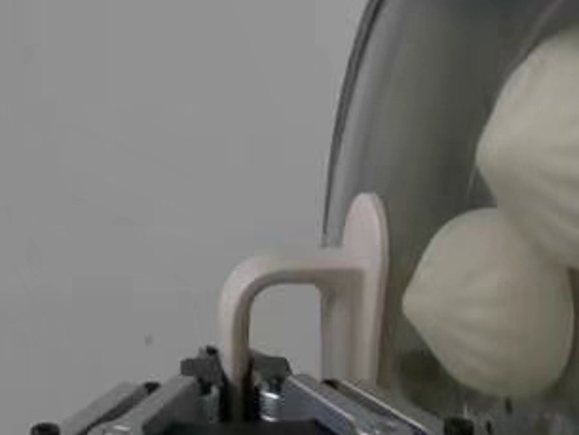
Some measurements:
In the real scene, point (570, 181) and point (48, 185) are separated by 37.4cm, point to point.
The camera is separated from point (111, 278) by 47.1cm.
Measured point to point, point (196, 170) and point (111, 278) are 10.7cm apart.
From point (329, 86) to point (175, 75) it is 11.7cm.
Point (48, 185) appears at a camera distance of 45.5cm.
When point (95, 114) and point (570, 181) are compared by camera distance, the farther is point (95, 114).
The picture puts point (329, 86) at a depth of 48.4cm.
